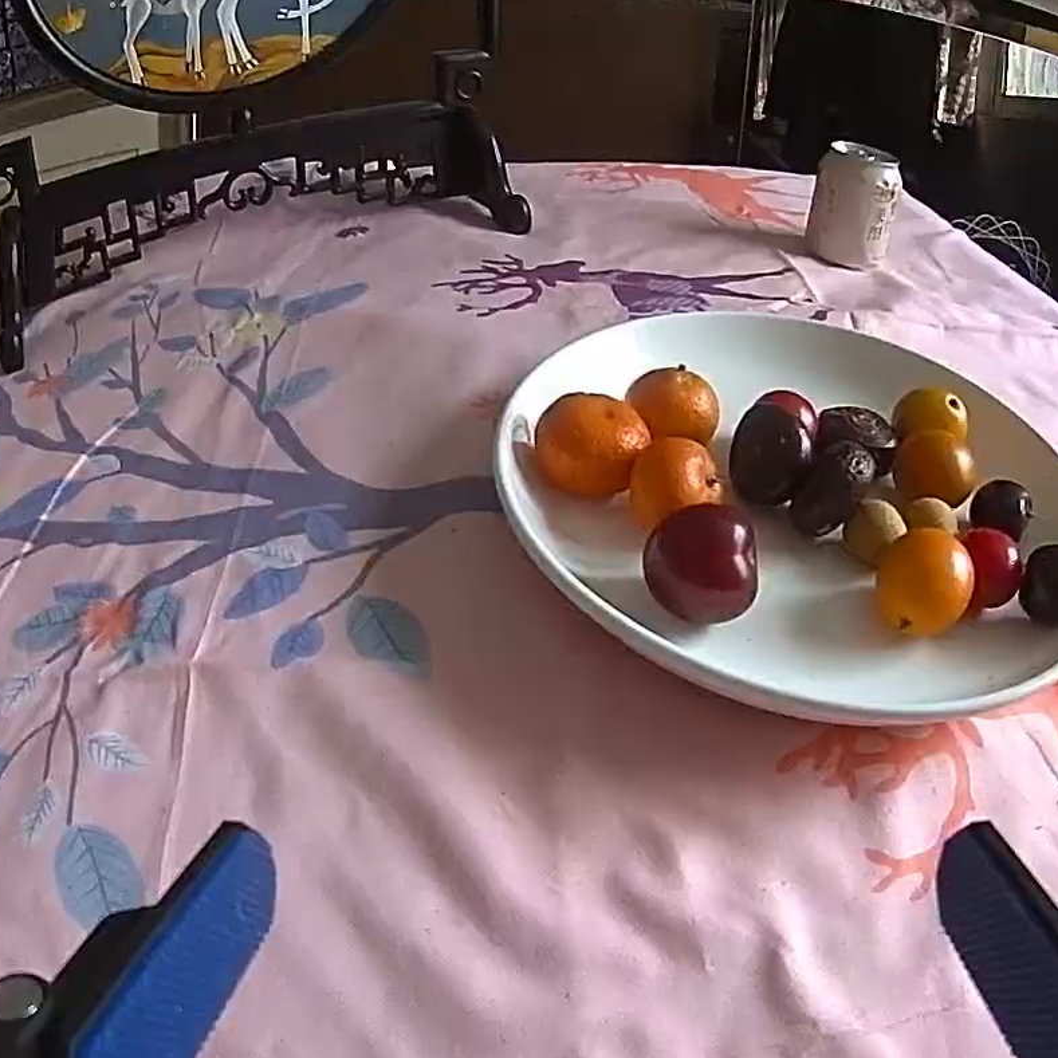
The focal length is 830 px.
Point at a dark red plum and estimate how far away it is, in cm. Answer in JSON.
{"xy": [700, 563], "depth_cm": 26.4}
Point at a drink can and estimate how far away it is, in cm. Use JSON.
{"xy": [854, 205], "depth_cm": 54.1}
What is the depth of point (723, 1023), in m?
0.191
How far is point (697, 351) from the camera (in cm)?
39.7
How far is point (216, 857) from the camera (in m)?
0.099
